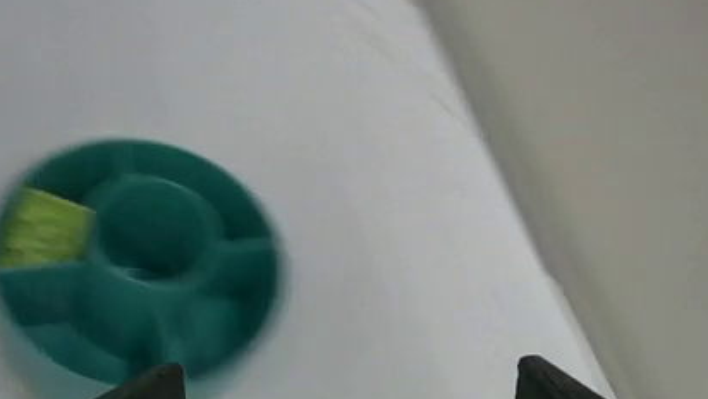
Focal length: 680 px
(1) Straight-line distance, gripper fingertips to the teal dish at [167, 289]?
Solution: approximately 22.7 cm
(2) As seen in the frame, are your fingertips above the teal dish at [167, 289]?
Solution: no
